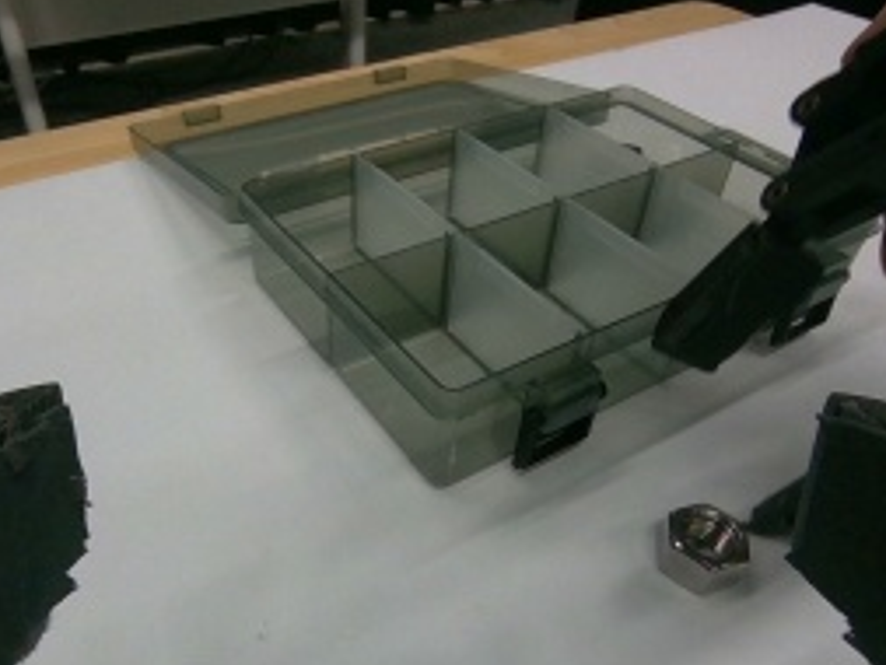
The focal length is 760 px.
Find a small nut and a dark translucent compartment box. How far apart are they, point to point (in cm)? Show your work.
Small nut: pixel (702, 540), depth ≈ 20.0 cm
Dark translucent compartment box: pixel (481, 246), depth ≈ 24.6 cm
Difference across the image ≈ 10.0 cm
Depth difference = 24.6 - 20.0 = 4.6 cm
Distance = √(difference across the image² + depth difference²) = √(10.0² + 4.6²) = 11.0 cm
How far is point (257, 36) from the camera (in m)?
2.104
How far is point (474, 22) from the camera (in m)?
2.193
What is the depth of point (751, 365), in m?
0.270
